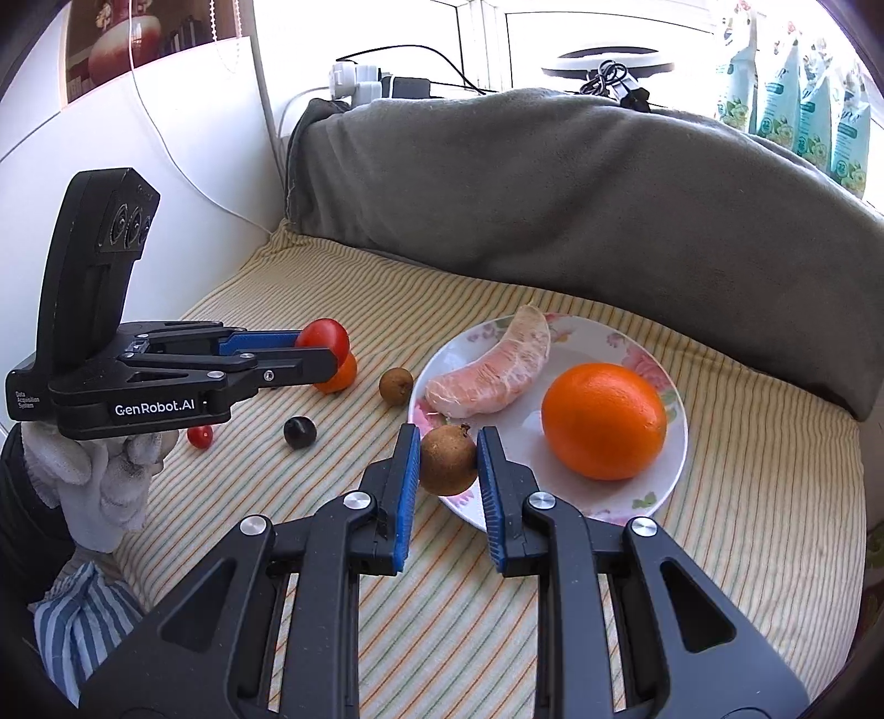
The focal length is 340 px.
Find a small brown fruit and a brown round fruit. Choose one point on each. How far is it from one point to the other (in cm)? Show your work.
Small brown fruit: at (397, 383), depth ≈ 24.2 cm
Brown round fruit: at (448, 459), depth ≈ 11.2 cm
Difference across the image ≈ 3.7 cm
Depth difference = 24.2 − 11.2 = 13.0 cm
Distance = √(difference across the image² + depth difference²) = √(3.7² + 13.0²) = 13.5 cm
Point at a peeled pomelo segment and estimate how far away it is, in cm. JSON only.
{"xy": [490, 379], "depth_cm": 21.8}
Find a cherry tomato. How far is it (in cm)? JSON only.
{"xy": [199, 437], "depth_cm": 22.0}
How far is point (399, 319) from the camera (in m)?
0.32
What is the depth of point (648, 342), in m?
0.26
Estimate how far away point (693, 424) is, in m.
0.20
